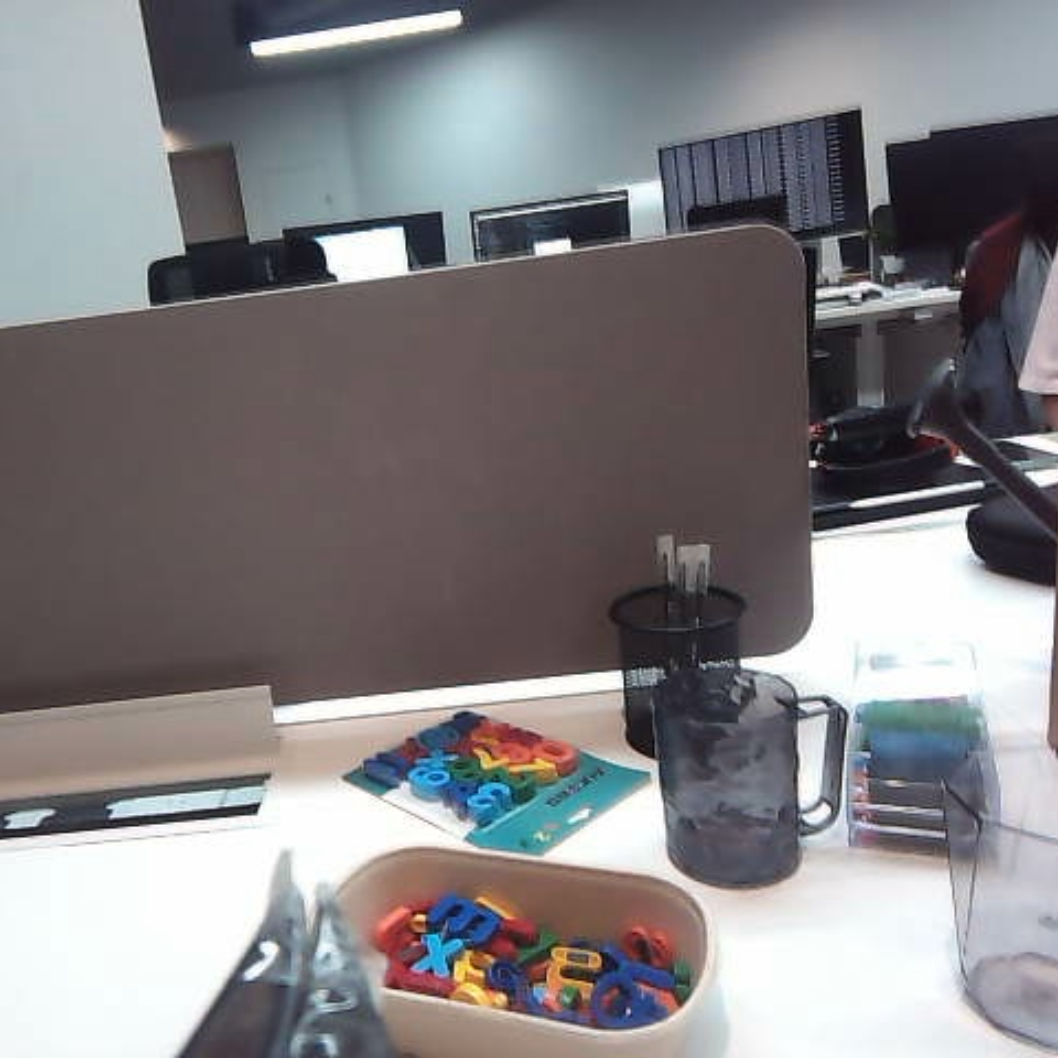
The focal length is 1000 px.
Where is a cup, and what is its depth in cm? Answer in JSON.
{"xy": [726, 721], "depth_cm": 52.2}
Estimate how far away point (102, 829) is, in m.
0.69
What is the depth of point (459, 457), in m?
0.74
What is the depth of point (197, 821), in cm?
68.7
